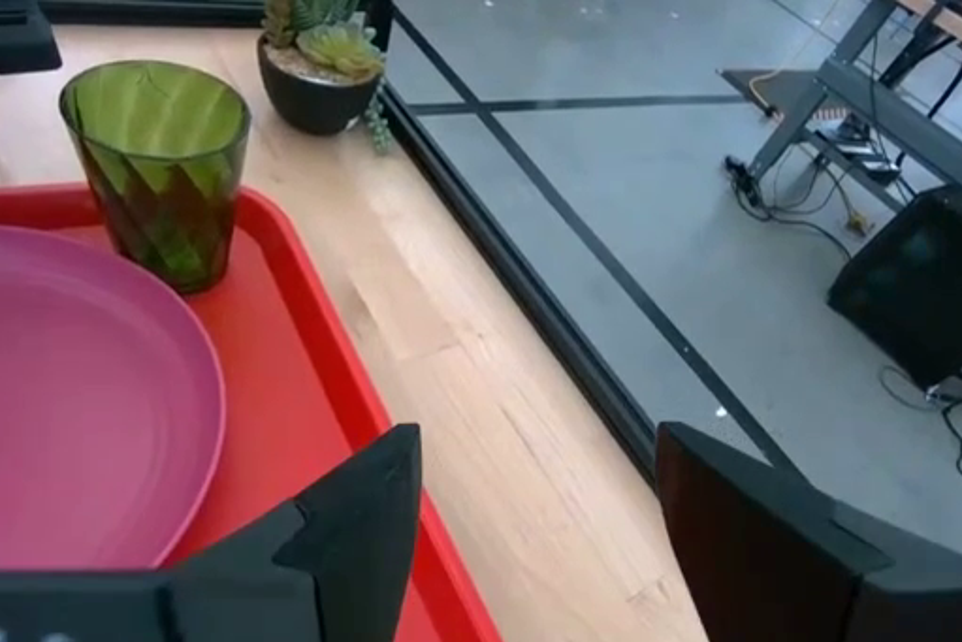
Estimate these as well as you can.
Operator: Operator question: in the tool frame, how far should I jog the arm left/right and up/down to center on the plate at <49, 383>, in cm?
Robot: left: 23.6 cm, then down: 7.7 cm
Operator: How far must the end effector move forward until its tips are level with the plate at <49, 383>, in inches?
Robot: approx. 7.5 in
